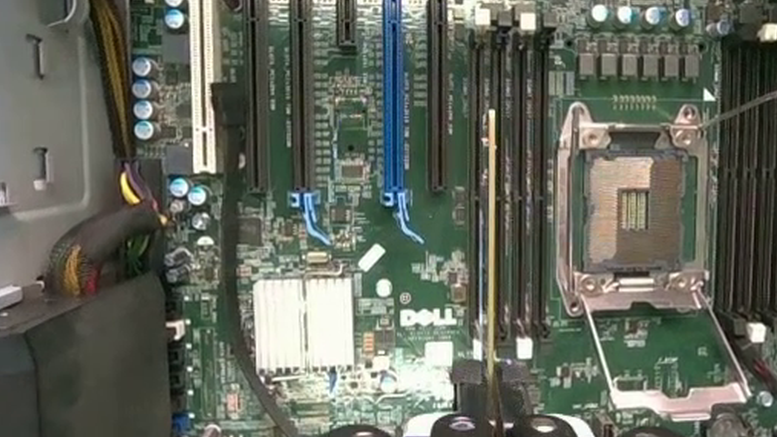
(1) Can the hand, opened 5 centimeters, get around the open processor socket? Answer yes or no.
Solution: no
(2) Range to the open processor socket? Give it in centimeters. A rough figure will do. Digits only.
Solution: 29
